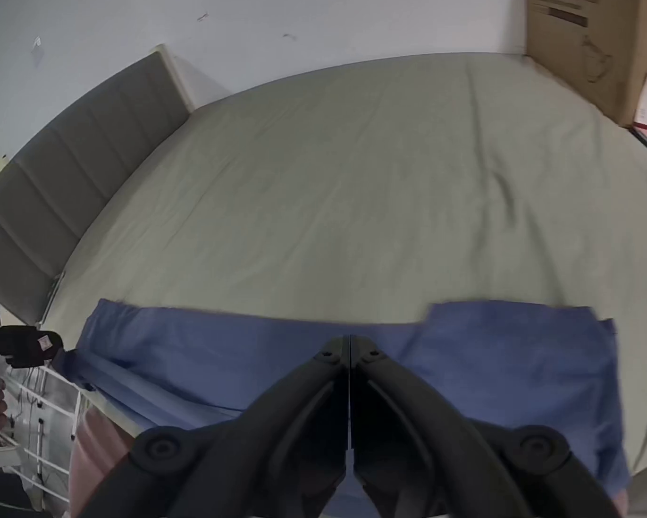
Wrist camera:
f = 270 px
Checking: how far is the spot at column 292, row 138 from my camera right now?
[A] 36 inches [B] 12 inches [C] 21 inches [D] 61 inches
[C] 21 inches
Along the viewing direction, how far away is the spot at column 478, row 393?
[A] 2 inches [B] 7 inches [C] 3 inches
[B] 7 inches
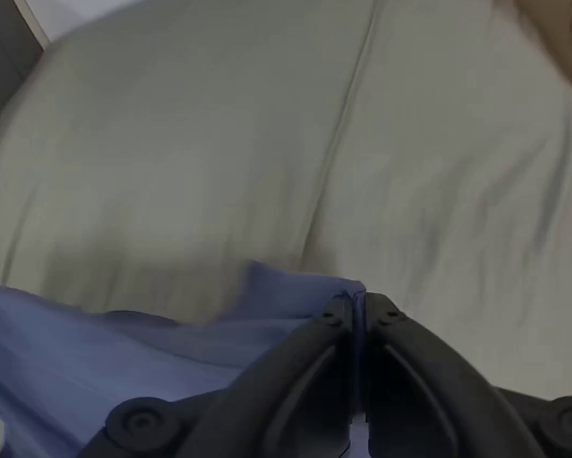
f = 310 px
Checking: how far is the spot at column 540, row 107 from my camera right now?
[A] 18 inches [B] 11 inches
[B] 11 inches
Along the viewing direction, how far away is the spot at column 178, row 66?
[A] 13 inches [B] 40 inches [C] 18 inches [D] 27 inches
[C] 18 inches
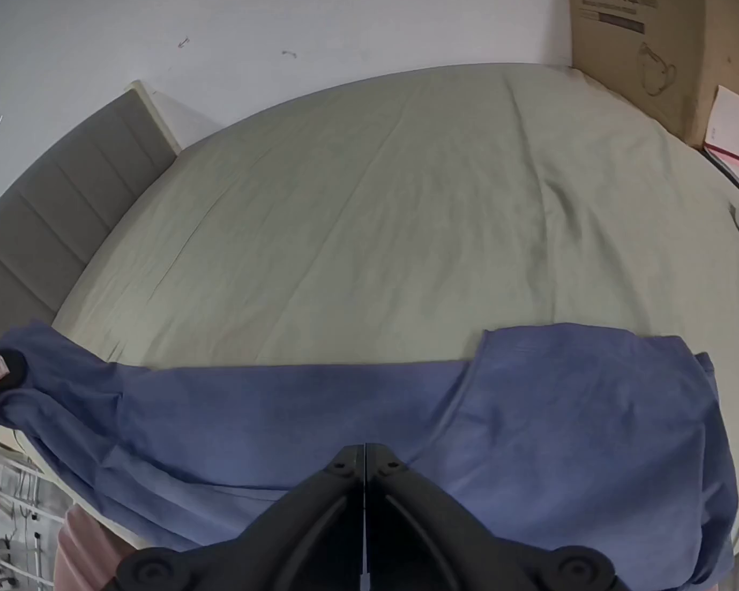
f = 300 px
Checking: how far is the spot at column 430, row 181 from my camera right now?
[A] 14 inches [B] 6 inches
[A] 14 inches
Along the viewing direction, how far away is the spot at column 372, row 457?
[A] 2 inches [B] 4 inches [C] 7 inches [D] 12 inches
[B] 4 inches
